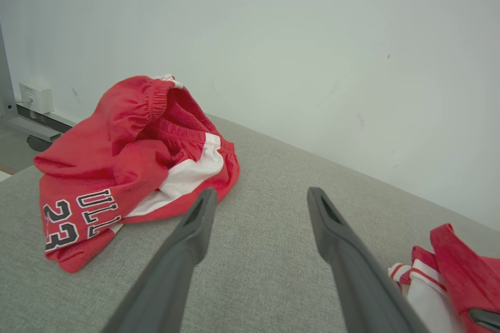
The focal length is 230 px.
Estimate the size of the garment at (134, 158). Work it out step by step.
Real span ≈ 19.0 cm
Opposite edges: (40, 205), (209, 121)
Span in pixels = √((209 − 40)² + (205 − 121)²) = 189 px
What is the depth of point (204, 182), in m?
0.245
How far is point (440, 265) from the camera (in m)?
0.192
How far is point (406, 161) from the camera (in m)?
0.645
